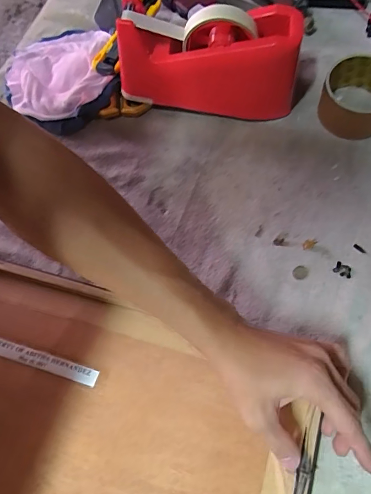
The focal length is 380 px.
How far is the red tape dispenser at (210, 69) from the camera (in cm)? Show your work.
Endpoints: (119, 60), (298, 60)
Actual size ≈ 20.4 cm
Size in the image = 298 - 119 = 179 px
Distance from the camera = focal length · actual size / size in the image = 380 · 20.4 / 179 = 43.3 cm
